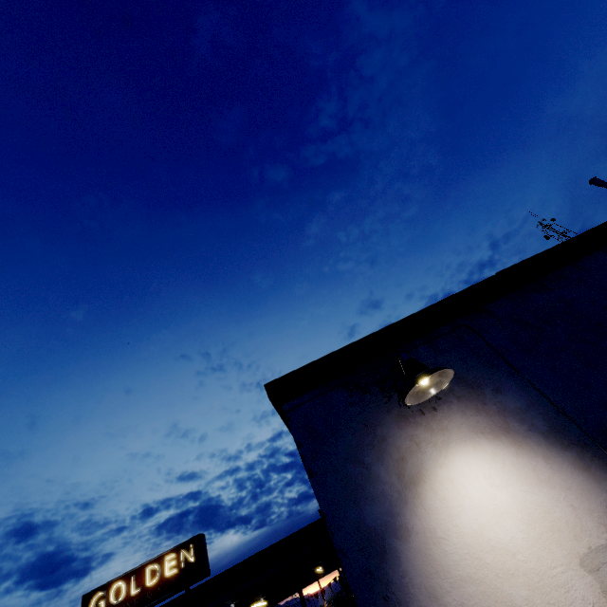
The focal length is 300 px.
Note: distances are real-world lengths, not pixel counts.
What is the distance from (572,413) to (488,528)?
1.24 meters

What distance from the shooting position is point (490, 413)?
270cm

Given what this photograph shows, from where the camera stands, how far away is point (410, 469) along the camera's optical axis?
254cm

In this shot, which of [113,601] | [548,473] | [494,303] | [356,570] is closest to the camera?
[356,570]

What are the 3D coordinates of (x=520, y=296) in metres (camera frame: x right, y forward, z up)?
(2.47, 3.45, 0.08)

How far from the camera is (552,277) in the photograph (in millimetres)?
3539

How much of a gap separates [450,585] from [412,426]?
41.8 inches

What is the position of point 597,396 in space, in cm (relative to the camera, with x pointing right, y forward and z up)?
(255, 263, -81)

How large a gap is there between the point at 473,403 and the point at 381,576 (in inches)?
61.7

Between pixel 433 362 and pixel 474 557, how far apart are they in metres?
1.54

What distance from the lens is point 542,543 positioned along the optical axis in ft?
6.88

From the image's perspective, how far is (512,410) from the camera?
8.82ft

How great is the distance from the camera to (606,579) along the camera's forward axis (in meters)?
1.93

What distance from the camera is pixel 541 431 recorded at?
254cm

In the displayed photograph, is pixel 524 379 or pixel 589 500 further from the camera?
pixel 524 379

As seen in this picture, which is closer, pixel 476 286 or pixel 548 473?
pixel 548 473

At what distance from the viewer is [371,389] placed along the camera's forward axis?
3066 mm

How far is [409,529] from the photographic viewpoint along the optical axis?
2.29 meters

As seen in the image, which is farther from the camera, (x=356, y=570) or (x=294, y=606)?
(x=294, y=606)

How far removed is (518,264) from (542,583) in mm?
3022

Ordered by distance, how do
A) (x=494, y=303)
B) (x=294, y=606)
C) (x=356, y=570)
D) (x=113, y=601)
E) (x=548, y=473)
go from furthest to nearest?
(x=294, y=606) → (x=113, y=601) → (x=494, y=303) → (x=548, y=473) → (x=356, y=570)

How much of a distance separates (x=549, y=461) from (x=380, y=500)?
53.7 inches

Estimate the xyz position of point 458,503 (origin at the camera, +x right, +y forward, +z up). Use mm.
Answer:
(1192, 2332, -1534)
